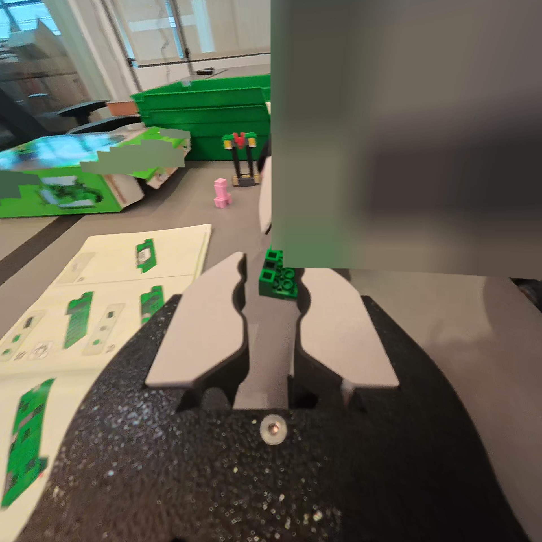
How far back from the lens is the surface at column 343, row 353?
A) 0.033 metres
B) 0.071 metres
B

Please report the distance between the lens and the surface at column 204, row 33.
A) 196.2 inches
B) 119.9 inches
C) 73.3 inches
B

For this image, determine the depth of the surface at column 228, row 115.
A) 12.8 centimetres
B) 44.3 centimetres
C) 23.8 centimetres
B

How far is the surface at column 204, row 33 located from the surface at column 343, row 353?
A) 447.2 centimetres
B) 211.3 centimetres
A

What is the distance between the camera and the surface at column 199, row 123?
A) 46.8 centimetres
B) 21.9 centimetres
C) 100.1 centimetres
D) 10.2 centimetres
A

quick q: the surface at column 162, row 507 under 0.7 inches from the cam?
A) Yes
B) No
B

